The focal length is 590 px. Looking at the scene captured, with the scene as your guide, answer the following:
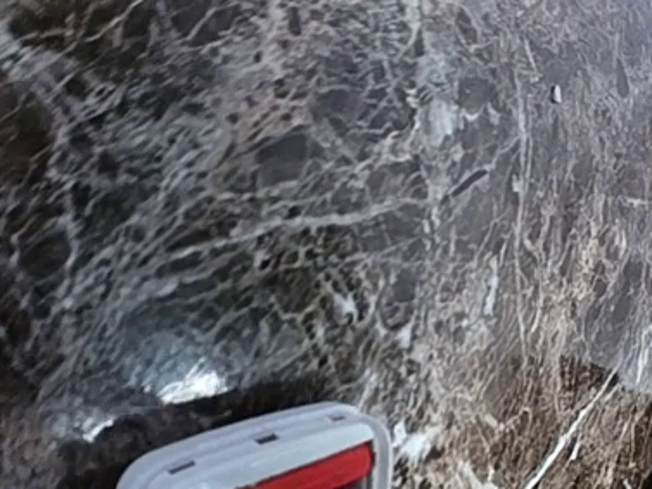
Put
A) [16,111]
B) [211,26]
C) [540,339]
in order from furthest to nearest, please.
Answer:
1. [540,339]
2. [211,26]
3. [16,111]

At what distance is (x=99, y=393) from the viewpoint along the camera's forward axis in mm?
87

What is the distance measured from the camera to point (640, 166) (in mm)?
243

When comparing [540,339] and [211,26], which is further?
[540,339]

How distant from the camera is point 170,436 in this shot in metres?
0.096

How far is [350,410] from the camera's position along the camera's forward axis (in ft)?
0.372

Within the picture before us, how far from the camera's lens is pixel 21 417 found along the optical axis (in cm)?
7.8

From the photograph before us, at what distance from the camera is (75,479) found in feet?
0.276

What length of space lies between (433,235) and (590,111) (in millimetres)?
105

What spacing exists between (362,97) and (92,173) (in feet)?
0.196

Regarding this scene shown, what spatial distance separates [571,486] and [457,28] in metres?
0.190

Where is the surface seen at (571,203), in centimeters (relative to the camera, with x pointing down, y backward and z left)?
(-1.5, -19.1, -8.4)

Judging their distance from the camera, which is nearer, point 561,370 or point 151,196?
point 151,196

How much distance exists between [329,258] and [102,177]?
0.160 feet

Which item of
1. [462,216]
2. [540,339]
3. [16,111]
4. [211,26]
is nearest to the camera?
[16,111]

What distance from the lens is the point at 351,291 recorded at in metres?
0.122

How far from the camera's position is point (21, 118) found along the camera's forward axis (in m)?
0.076

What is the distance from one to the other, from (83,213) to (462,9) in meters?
0.109

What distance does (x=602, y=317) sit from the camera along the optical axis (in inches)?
8.70

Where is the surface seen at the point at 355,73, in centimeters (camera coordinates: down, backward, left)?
(-3.5, -11.9, -0.6)

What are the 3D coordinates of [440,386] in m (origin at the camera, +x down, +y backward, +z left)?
(0.036, -0.147, -0.030)

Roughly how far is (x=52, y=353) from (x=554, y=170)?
0.515 ft
